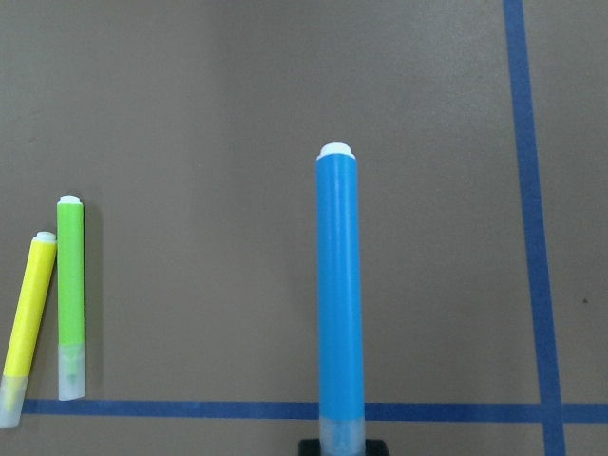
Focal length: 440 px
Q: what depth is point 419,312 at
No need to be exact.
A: Close to 0.25 m.
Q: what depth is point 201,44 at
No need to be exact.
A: Close to 0.29 m.
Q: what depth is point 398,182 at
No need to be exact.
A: Close to 0.25 m.
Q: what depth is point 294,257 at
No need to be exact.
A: Close to 0.26 m.
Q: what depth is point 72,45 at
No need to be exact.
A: Close to 0.31 m.
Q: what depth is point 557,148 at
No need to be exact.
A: Close to 0.24 m.
